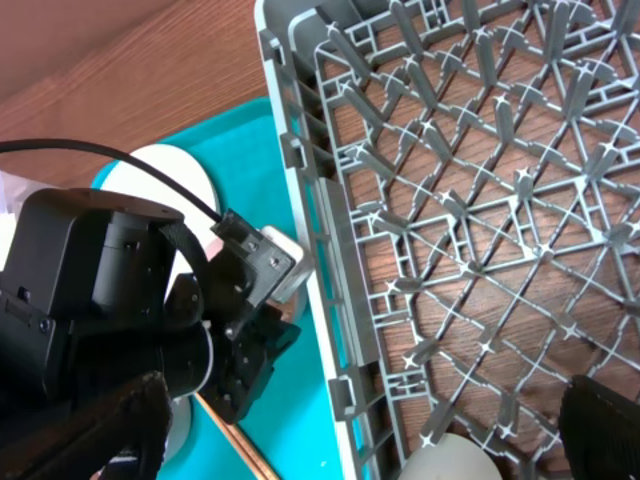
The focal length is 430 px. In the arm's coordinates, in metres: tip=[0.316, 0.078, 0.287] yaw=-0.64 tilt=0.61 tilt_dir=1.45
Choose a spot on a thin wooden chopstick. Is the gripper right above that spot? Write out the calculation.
Thin wooden chopstick: at (243, 447)
Going straight down, the gripper lands at: (475, 310)
Offset right in the image ≈ -0.226 m
Offset up in the image ≈ -0.142 m
Image right, in the arm's axes = (cos(yaw), sin(yaw)) = (cos(-0.64), sin(-0.64)) = (0.802, -0.597)
Image up, in the arm's axes = (-sin(yaw), cos(yaw)) = (0.597, 0.802)
Move = offset right · image right + offset up · image up = -0.226 · (0.802, -0.597) + (-0.142) · (0.597, 0.802) = (-0.266, 0.021) m
Goal = tip + move = (0.316, 0.078) + (-0.266, 0.021) = (0.050, 0.099) m
Length of the move = √((-0.266)² + 0.021²) = 0.267 m
Lined up (within 0.02 m)? 0.267 ≥ 0.02, so no
